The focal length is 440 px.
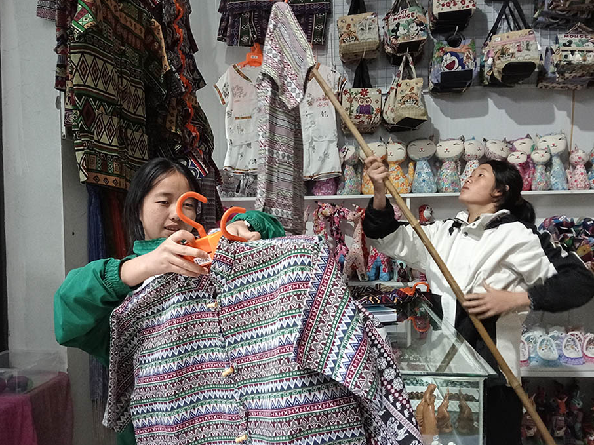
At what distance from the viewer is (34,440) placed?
1518mm

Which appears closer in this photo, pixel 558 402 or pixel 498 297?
pixel 498 297

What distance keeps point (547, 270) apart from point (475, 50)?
171 cm

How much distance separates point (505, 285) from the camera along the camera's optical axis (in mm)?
1936

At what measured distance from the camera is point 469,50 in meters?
2.88

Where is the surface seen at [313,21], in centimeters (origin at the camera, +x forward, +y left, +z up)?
(330, -12, 149)

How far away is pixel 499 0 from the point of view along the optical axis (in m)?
3.13

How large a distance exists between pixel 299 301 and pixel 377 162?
3.62 feet

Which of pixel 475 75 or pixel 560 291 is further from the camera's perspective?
pixel 475 75

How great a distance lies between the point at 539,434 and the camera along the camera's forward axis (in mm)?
2984

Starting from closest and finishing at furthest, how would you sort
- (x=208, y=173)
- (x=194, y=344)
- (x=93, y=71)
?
(x=194, y=344), (x=93, y=71), (x=208, y=173)

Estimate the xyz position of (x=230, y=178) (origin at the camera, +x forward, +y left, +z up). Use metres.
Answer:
(3.34, 0.50, 0.33)

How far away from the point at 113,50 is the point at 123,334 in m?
1.11

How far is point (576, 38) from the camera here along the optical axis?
9.16 ft

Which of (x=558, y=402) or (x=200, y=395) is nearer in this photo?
(x=200, y=395)

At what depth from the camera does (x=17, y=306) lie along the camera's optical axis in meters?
1.75

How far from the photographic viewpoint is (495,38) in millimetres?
2868

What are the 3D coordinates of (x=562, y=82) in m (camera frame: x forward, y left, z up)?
(2.97, -1.75, 0.92)

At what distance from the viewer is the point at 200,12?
3.62m

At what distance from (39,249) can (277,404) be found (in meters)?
1.29

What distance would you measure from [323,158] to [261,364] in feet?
7.64

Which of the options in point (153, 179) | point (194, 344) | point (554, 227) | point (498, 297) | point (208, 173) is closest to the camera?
point (194, 344)

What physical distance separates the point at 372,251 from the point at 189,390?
2252 mm
